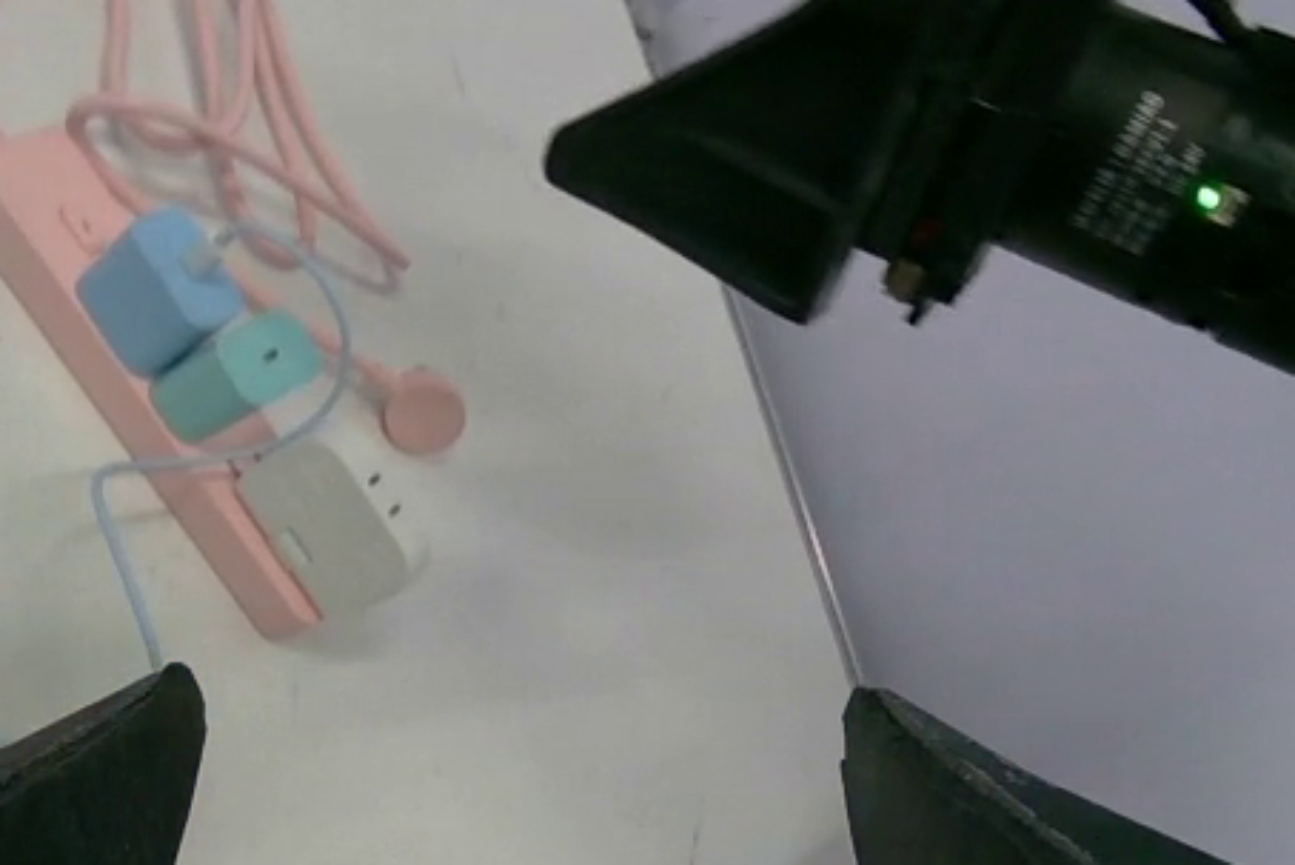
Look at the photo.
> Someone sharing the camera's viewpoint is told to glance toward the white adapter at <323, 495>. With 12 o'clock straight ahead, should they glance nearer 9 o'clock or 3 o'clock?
9 o'clock.
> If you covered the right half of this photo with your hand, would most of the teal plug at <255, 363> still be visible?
Yes.
